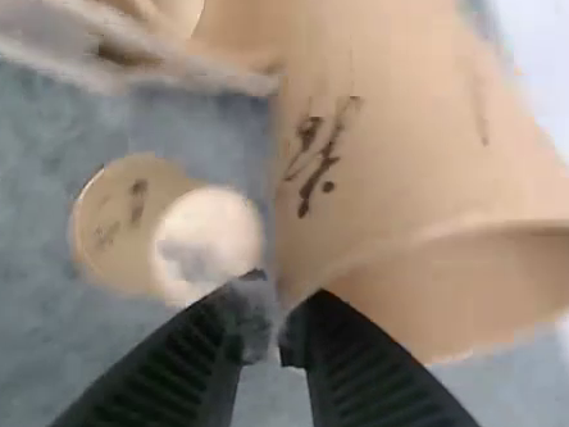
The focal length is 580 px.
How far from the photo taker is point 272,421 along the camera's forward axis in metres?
0.386

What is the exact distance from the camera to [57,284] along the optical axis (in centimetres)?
30.2

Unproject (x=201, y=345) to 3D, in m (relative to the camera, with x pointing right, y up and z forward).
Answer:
(-0.015, -0.024, 0.109)

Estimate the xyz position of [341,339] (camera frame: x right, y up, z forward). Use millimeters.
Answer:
(11, -25, 114)

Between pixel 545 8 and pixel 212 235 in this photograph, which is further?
pixel 545 8

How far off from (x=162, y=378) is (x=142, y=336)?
24.1 centimetres

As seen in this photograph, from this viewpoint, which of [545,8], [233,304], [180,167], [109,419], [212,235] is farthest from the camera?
[545,8]

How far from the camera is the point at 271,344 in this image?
121mm

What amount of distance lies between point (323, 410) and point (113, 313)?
24.4 cm

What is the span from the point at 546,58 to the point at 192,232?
342 mm

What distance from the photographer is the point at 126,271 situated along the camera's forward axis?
0.926 feet

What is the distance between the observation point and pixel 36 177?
29.0 cm

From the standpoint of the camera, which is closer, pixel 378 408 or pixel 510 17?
pixel 378 408

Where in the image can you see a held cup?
(412, 173)

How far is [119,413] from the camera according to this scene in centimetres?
9.1

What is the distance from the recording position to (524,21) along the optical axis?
44.6 centimetres

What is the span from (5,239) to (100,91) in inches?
3.35

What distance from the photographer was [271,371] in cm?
38.0
